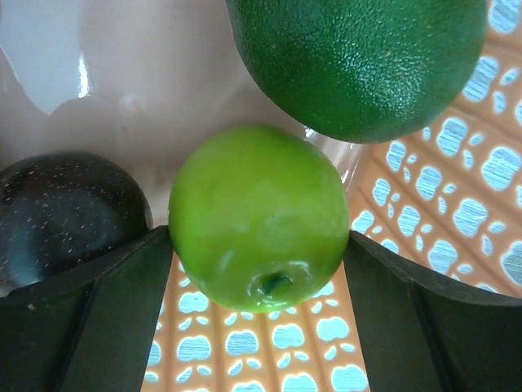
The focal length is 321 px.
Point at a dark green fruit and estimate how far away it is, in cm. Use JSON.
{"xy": [359, 57], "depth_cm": 8.5}
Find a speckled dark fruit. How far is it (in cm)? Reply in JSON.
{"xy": [66, 205], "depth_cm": 10.9}
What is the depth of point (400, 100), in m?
0.093
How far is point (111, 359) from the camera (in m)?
0.089
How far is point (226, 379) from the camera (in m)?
0.137
